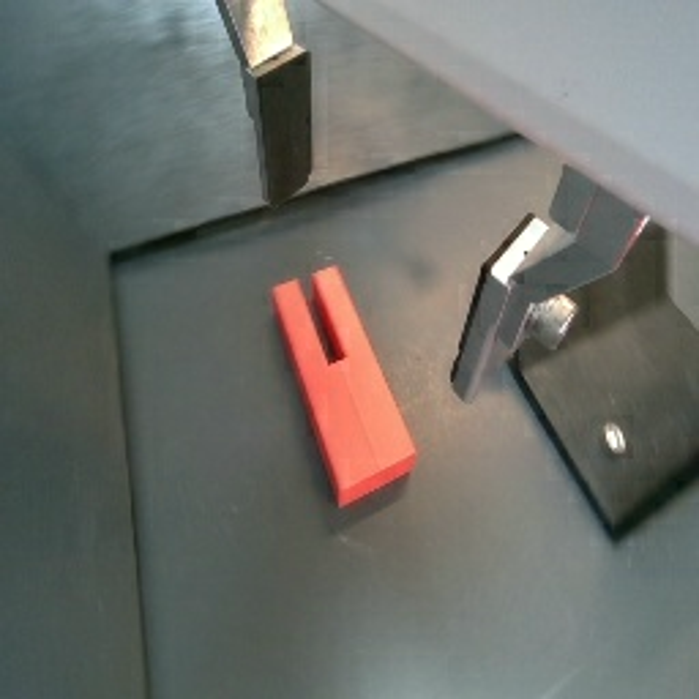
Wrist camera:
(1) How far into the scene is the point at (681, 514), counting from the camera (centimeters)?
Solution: Approximately 21 centimeters.
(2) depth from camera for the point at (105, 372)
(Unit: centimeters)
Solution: Approximately 21 centimeters.
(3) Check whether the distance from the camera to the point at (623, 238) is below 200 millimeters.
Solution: Yes.
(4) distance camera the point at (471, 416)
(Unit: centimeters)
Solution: Approximately 23 centimeters.
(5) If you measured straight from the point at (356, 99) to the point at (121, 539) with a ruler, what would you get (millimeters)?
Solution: Approximately 250 millimeters.
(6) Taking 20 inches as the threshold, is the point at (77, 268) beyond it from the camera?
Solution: No.
